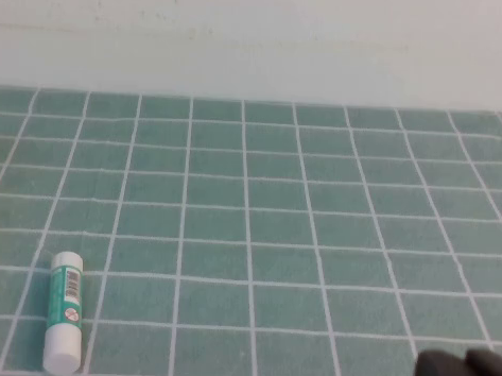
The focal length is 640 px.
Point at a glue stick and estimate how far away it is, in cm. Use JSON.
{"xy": [63, 332], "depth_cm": 36.2}
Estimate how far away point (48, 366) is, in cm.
35.7
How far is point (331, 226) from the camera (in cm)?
48.3
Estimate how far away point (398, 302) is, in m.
0.43
